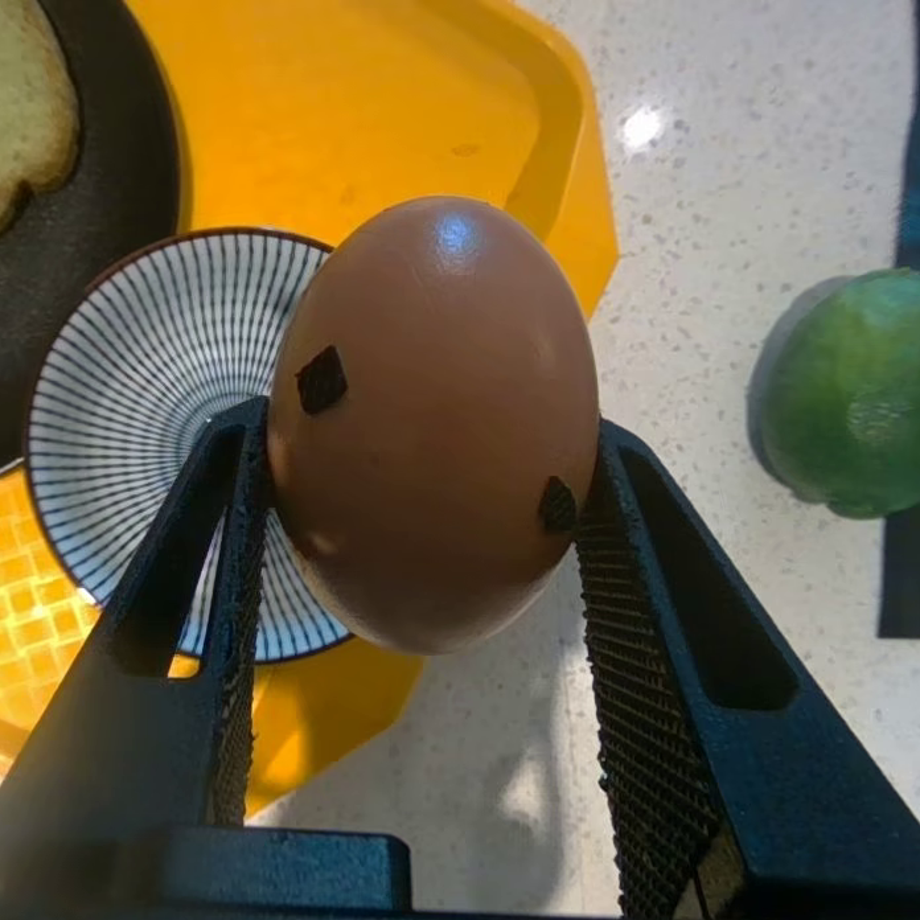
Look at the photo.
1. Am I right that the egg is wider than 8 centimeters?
no
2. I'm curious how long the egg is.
5.5 centimeters
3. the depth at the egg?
8.8 centimeters
